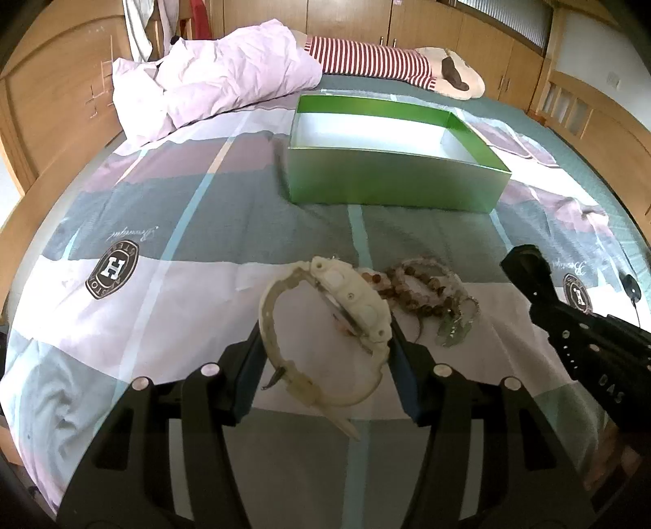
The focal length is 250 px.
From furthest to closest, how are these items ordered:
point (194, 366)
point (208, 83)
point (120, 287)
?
point (208, 83), point (120, 287), point (194, 366)

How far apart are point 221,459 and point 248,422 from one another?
0.414 ft

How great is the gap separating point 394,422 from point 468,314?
118 millimetres

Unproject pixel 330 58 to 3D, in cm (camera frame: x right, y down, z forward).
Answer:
(2.0, -75.0, 72.0)

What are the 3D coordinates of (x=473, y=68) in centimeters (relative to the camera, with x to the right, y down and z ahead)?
(80.5, -102.9, 88.0)

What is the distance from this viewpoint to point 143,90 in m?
0.34

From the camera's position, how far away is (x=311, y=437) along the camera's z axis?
5.47 inches

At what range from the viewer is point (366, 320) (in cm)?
9.2

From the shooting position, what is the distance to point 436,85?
0.72 meters

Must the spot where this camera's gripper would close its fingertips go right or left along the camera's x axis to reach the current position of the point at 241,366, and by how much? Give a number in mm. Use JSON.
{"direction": "left", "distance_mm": 29}

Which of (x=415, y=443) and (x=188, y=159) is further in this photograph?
(x=188, y=159)

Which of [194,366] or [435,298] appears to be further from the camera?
[435,298]

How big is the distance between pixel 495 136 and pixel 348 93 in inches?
17.00

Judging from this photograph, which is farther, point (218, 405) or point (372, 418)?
point (372, 418)

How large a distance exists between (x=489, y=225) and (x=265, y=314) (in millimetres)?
309

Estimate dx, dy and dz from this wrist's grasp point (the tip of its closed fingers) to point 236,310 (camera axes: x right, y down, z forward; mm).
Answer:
(-73, 8, 64)

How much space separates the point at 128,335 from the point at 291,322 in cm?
15.5

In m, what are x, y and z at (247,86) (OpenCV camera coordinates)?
(-0.175, -0.383, 0.443)

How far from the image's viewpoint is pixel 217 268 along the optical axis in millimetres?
219

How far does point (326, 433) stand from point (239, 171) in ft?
1.05

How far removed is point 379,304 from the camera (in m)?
0.09

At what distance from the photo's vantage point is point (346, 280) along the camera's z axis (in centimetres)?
9.4

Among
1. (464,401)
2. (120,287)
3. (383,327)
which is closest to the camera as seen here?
(464,401)

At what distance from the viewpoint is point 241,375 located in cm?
7.4

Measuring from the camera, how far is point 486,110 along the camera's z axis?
72.5 centimetres

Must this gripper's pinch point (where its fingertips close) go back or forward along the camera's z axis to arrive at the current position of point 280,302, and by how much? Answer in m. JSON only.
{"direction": "forward", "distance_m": 0.072}

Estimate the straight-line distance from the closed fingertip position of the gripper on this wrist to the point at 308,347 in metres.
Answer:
0.06
